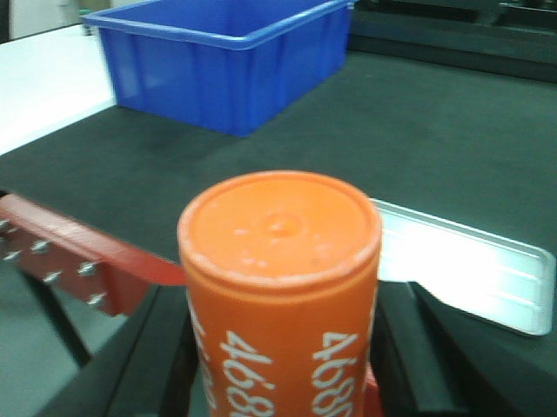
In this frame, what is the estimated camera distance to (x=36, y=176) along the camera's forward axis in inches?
25.12

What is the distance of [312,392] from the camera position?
9.0 centimetres

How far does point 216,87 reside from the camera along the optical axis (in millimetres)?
686

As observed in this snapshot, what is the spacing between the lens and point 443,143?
0.707 metres

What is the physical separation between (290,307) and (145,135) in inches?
27.22

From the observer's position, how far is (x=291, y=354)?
0.084 metres

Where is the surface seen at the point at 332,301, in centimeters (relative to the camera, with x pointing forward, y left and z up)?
(8.0, -1.0, -2.0)

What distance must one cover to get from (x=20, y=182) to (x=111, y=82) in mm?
302

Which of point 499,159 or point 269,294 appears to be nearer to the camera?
point 269,294

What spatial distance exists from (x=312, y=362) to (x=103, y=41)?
84.8cm

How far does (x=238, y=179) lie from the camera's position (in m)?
0.109

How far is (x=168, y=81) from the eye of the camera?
733mm

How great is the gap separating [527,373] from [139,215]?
52.5 cm

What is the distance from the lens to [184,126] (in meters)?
0.753

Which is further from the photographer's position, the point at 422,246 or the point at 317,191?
the point at 422,246

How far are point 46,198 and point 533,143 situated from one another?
2.457ft

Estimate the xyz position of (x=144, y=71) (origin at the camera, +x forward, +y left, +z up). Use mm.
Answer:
(766, 237, 218)

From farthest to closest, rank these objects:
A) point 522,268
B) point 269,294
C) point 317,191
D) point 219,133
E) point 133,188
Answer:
point 219,133 > point 133,188 > point 522,268 > point 317,191 > point 269,294

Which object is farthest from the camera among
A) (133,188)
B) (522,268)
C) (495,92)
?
(495,92)

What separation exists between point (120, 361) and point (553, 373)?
0.364 m

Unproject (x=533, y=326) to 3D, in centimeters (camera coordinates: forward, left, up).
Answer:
(41.0, -24.1, -12.5)

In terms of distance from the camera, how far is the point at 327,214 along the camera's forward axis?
0.095 meters

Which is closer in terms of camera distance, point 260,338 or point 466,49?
point 260,338
